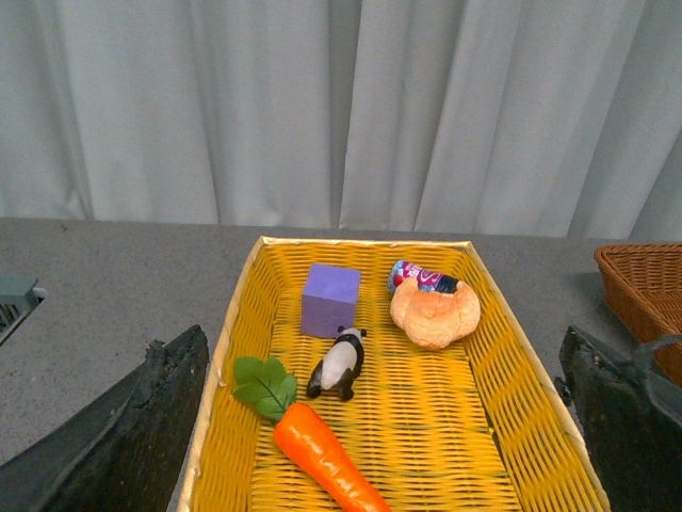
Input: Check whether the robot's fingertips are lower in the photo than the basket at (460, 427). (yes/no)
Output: No.
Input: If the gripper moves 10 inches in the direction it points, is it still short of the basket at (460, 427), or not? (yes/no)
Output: no
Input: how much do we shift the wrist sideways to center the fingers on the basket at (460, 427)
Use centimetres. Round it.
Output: Roughly 10 centimetres to the right for the basket at (460, 427).
